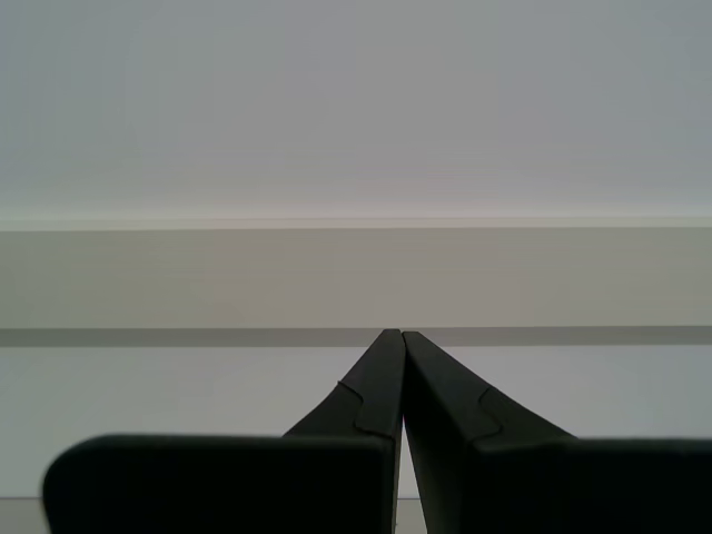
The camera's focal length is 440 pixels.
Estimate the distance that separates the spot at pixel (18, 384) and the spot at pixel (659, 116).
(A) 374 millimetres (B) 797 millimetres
(B)

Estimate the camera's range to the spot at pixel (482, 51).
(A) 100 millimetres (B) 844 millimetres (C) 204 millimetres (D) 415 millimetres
(D)

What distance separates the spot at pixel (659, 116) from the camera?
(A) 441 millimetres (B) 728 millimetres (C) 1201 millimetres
(A)

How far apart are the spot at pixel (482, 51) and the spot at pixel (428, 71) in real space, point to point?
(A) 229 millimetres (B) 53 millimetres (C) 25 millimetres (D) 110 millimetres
(B)

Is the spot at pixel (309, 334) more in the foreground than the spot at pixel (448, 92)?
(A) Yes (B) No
(B)

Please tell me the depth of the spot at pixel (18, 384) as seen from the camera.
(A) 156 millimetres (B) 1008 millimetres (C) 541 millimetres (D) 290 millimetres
(C)

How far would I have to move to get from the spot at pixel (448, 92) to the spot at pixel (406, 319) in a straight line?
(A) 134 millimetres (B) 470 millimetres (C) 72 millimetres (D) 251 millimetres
(D)

